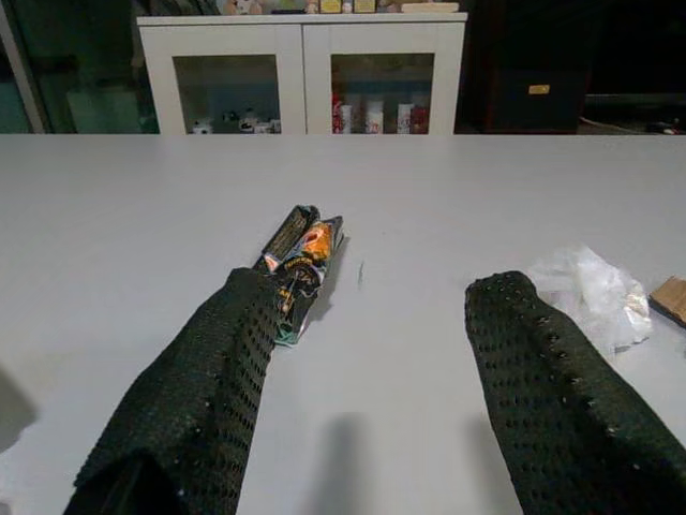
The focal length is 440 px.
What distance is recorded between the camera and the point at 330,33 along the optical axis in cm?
95.0

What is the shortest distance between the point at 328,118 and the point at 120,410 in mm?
1017

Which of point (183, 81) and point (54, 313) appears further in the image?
point (183, 81)

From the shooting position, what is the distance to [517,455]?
0.077 m

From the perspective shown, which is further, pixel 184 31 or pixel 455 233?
pixel 184 31

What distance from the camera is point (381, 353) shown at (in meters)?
0.208

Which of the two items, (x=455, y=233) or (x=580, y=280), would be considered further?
(x=455, y=233)

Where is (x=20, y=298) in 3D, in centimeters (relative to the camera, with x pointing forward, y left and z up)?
(25.4, 18.9, -2.9)

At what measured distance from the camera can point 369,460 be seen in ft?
0.509

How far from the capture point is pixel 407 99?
1049 millimetres

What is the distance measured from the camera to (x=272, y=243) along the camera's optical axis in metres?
0.283

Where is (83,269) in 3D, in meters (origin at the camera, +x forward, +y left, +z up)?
(0.286, 0.172, -0.013)

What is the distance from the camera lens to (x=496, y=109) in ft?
3.438

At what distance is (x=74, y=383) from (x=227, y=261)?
0.402ft

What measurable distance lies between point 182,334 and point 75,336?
0.620 feet

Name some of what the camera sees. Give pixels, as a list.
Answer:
- crumpled clear plastic scrap (587,291)

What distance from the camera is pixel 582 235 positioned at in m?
0.323

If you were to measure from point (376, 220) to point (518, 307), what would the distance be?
27.6 cm
